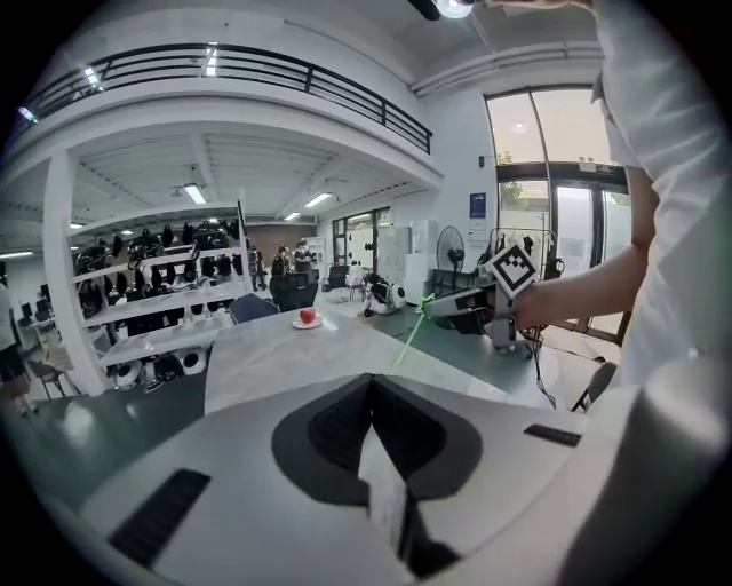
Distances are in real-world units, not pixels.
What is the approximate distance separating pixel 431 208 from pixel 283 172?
3060mm

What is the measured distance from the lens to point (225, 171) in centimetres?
213.9

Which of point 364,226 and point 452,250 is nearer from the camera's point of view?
point 452,250

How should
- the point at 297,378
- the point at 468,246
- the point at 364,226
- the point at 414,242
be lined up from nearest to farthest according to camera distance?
the point at 297,378, the point at 468,246, the point at 414,242, the point at 364,226

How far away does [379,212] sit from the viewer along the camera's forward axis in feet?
15.601

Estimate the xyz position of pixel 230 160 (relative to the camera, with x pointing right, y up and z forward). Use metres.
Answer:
(-2.183, 2.070, 1.901)

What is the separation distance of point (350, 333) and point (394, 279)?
330.8 centimetres

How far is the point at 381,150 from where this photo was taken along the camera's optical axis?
6.600ft

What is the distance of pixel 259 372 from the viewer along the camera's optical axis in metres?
0.478

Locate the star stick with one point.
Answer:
[410, 340]

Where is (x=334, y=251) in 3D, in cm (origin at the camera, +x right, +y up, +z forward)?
(-115.4, 136.8, 572.4)

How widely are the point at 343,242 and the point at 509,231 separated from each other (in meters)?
4.644

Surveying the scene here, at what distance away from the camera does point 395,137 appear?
202.7 centimetres

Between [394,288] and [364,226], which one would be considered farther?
[364,226]

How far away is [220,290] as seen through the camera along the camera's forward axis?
142.0cm

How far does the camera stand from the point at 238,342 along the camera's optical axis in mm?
639

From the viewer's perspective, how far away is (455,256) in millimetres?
2304

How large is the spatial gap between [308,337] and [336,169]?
9.387 feet
